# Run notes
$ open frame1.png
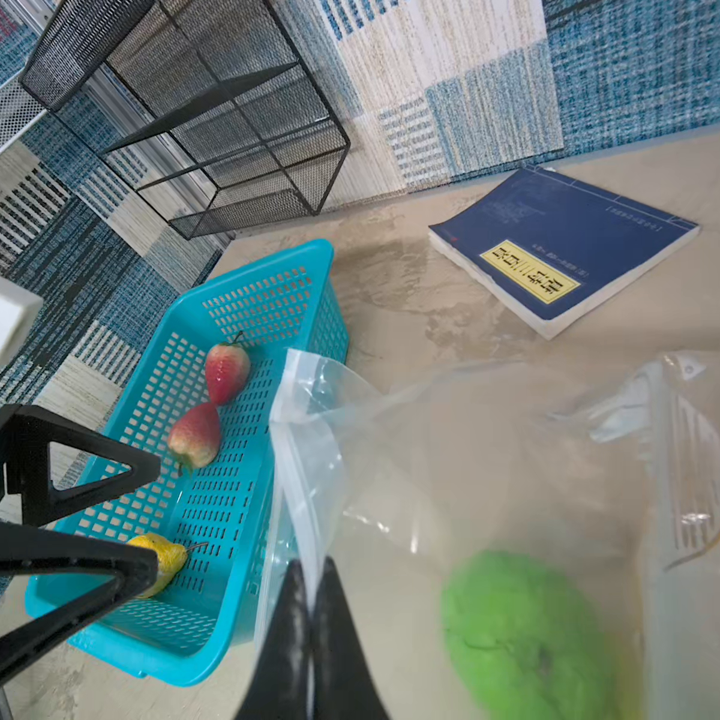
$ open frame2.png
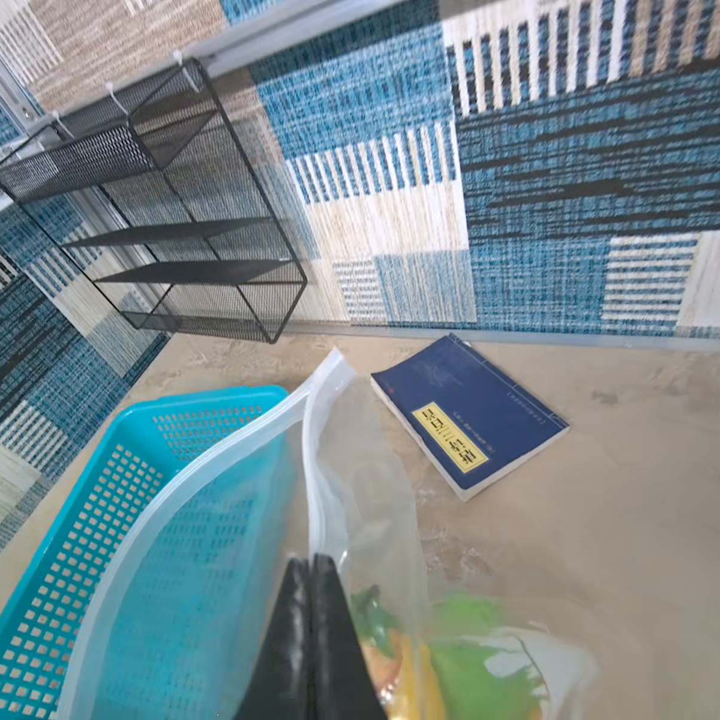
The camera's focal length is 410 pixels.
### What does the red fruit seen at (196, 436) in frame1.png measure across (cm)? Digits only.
5.9

